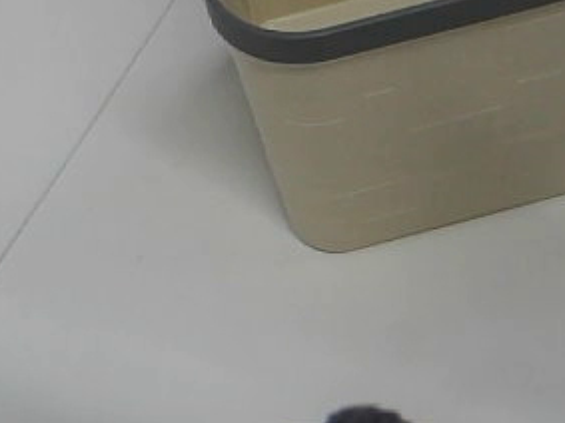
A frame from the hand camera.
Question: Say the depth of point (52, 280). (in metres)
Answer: About 0.644m

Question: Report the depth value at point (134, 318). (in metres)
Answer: About 0.621m

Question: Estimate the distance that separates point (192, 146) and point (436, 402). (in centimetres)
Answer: About 25.2cm

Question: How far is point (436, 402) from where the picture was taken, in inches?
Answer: About 22.2in

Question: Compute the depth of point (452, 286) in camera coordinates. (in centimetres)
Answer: About 60.4cm

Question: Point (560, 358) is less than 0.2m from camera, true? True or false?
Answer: False

